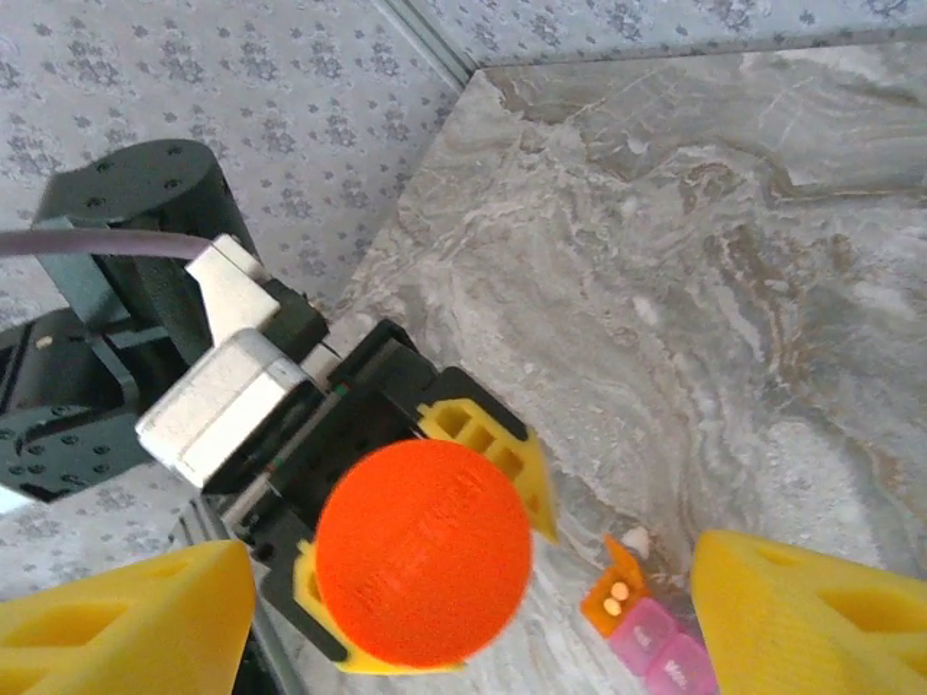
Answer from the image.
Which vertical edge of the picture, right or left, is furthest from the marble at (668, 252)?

Left.

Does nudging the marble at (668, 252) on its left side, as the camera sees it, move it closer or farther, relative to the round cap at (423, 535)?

Farther.

